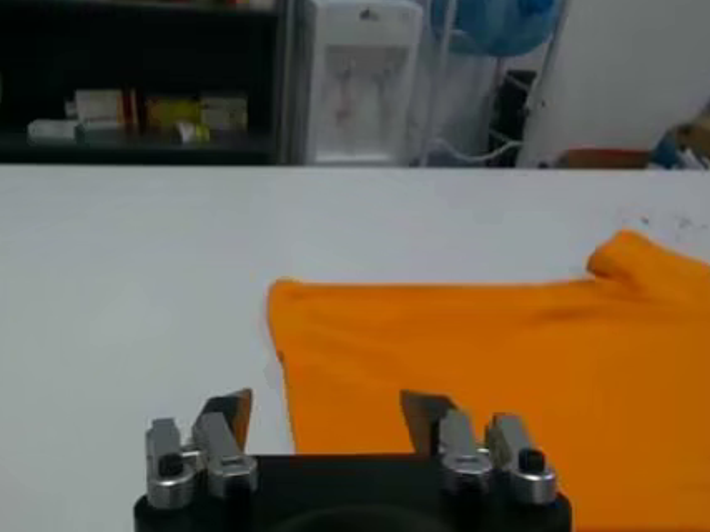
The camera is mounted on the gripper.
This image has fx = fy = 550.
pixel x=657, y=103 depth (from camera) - 223 centimeters
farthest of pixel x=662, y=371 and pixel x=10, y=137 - Pixel x=10, y=137
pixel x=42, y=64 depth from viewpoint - 157 centimeters
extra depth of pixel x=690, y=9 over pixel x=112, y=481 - 175 centimeters
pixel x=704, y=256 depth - 63 centimeters
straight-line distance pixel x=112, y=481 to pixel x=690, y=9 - 242 centimeters
